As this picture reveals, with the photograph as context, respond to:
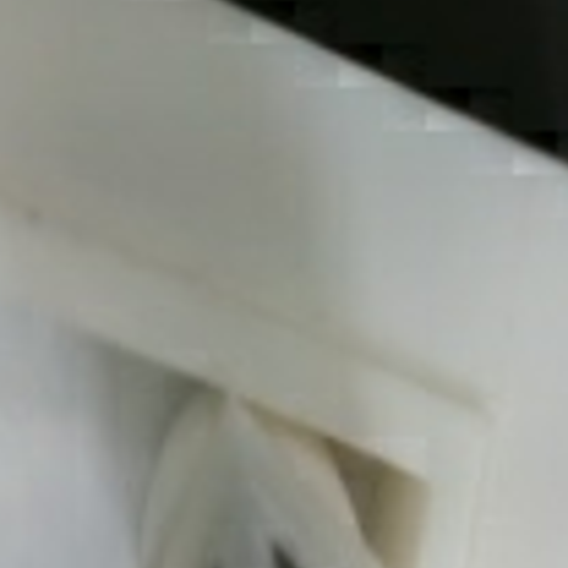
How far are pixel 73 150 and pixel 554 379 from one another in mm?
65

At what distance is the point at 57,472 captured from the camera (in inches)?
5.37

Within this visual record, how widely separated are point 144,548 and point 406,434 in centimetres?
4.3

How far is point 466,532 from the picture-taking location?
11.6 cm

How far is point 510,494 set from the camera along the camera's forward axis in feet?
0.379

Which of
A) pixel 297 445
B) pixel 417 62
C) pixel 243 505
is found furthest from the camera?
pixel 417 62

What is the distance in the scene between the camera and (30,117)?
0.106 meters

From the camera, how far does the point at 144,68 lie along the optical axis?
10.7cm

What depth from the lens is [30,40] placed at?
10.6cm

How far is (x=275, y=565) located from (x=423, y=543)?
1.31 inches

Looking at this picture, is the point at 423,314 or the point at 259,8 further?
the point at 259,8

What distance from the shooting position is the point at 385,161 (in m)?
0.110

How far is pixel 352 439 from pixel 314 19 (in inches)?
1.65

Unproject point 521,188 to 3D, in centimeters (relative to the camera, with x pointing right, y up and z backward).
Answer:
(3.1, 0.7, -11.2)

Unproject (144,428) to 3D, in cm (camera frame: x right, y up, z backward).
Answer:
(-2.2, -1.3, -13.7)

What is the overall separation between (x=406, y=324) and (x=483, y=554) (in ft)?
0.069

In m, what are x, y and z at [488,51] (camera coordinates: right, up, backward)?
(0.033, 0.021, -0.139)

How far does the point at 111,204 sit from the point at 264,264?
2.0 centimetres

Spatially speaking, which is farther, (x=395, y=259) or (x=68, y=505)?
(x=68, y=505)

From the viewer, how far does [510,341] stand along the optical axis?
11.4cm

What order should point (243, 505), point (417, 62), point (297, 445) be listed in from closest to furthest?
point (243, 505) → point (297, 445) → point (417, 62)

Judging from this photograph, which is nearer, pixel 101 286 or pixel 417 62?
pixel 101 286

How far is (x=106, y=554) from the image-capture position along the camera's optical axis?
5.45 inches
